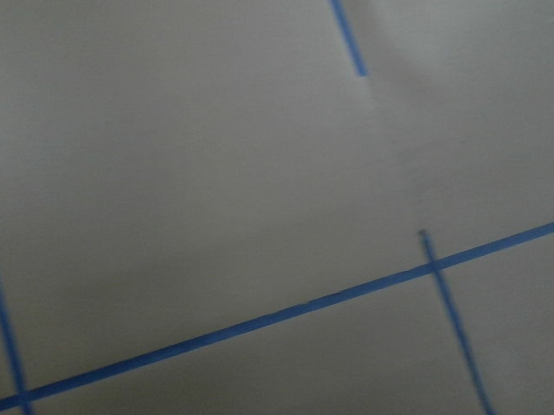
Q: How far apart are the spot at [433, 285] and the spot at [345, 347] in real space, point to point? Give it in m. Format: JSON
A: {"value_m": 0.106}
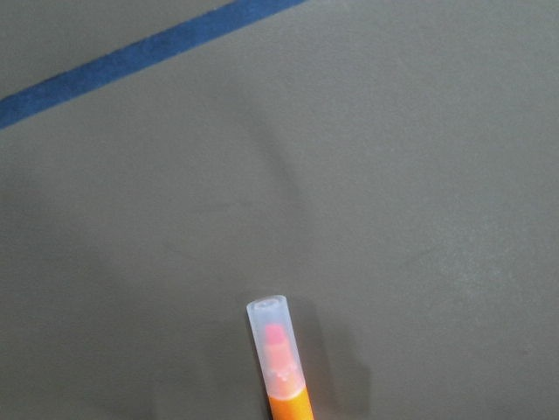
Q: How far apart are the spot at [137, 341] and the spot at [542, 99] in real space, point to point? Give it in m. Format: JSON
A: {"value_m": 0.190}
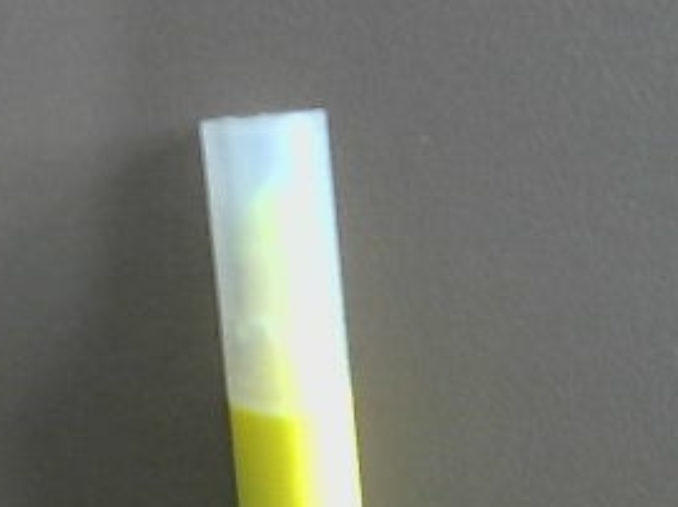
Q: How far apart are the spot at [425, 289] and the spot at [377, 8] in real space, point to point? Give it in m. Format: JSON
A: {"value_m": 0.037}
